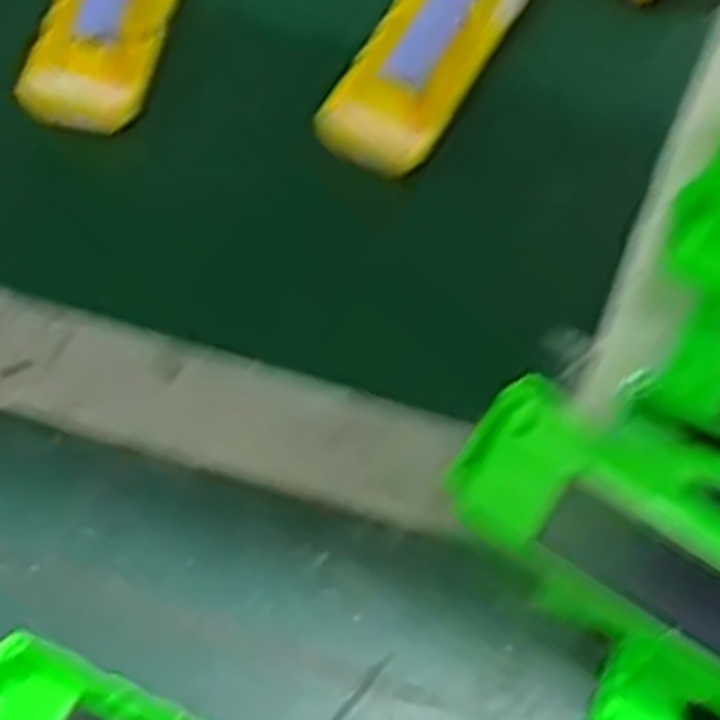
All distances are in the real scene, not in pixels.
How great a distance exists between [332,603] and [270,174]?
0.513 metres

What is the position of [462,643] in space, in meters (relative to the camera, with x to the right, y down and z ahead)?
(0.033, 0.090, 0.383)

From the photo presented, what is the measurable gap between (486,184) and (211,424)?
47.3 cm

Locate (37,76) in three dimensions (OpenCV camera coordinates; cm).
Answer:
(-12.3, -10.7, 48.9)

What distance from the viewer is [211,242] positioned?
34.93 inches

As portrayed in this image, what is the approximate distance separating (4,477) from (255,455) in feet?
0.274

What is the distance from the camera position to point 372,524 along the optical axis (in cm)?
40.9

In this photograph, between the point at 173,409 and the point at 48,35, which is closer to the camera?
the point at 173,409

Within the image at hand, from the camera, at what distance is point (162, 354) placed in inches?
17.23

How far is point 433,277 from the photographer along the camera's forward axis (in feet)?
2.884

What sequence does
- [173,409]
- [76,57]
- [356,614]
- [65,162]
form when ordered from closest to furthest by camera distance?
[356,614], [173,409], [76,57], [65,162]

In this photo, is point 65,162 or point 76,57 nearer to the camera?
point 76,57

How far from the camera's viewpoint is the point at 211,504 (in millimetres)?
409

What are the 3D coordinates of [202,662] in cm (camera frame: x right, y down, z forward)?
(-4.9, 9.5, 37.7)

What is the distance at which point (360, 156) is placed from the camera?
49.2 cm

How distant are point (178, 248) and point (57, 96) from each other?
39.9 centimetres

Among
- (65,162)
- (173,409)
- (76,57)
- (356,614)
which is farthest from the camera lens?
(65,162)

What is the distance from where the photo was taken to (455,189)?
86.0 centimetres

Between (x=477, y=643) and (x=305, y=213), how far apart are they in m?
0.524

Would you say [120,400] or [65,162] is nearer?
[120,400]

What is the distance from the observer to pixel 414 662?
38.0 cm

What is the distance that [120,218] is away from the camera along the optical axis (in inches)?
33.78

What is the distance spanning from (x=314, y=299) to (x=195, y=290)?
3.40 inches
